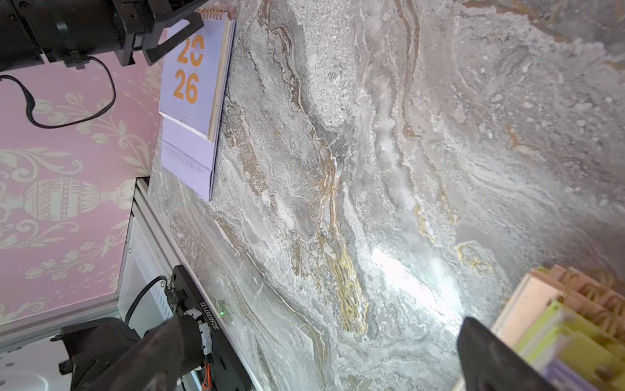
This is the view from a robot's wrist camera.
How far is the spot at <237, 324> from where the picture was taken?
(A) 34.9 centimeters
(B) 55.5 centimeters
A
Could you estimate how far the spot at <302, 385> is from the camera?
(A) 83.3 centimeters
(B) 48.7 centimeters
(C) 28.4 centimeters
C
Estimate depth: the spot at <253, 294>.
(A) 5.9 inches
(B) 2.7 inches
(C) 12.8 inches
C
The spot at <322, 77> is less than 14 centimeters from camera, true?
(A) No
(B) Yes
A
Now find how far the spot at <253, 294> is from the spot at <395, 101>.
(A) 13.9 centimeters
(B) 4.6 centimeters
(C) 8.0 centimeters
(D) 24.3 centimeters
D
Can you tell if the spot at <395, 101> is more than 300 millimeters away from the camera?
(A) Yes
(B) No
B
